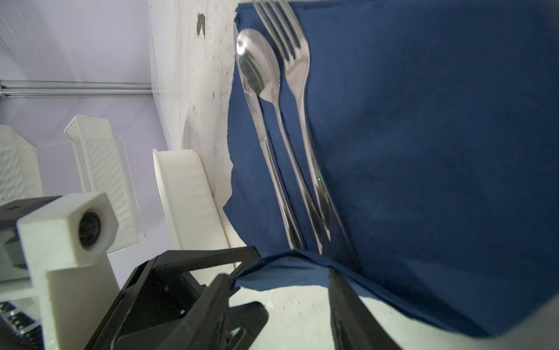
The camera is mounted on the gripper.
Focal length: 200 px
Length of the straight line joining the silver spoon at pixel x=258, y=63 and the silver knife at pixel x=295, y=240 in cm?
roughly 12.0 cm

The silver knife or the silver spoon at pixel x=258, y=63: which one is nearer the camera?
the silver spoon

